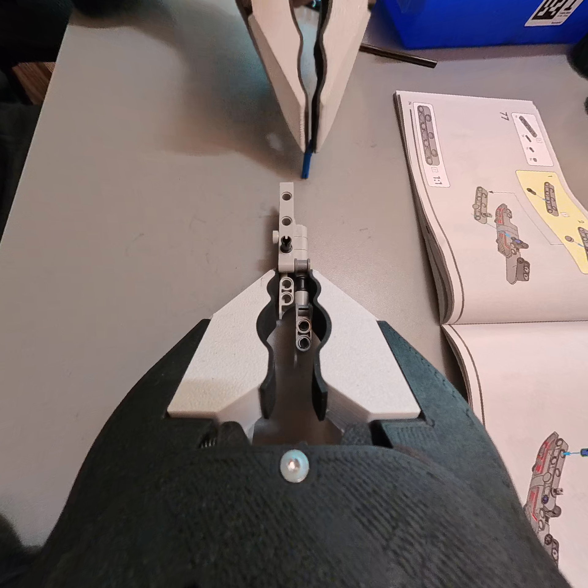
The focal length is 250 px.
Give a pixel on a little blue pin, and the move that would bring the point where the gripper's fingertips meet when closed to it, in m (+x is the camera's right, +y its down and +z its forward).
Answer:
(306, 163), offset (0.009, -0.075, 0.017)

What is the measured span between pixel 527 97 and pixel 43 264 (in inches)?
15.62

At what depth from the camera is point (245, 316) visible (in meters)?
0.095

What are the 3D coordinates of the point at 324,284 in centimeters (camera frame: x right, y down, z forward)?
(1.4, -0.5, 11.6)

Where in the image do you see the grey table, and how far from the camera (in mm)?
(143, 206), 160 mm

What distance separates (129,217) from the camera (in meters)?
0.157

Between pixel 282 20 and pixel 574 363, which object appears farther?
pixel 574 363

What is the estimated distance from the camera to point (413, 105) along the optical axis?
0.200 meters

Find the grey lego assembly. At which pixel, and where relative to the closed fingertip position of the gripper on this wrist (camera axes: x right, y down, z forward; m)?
[291,242], offset (-0.001, -0.013, -0.023)

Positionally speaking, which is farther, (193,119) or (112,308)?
(193,119)

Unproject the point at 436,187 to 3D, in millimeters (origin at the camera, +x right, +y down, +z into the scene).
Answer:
(104, -78, 180)

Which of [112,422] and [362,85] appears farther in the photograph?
[362,85]

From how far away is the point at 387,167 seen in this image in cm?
18.7

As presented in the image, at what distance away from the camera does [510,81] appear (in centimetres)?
22.4

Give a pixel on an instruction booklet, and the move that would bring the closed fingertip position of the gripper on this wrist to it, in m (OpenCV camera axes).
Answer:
(477, 222), offset (0.124, -0.034, 0.015)

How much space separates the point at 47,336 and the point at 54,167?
0.113 m

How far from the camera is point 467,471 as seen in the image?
52mm

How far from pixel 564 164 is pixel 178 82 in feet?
1.037

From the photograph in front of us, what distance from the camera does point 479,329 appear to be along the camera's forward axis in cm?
15.2

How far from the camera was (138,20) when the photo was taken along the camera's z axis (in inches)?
8.10

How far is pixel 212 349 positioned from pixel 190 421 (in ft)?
0.078
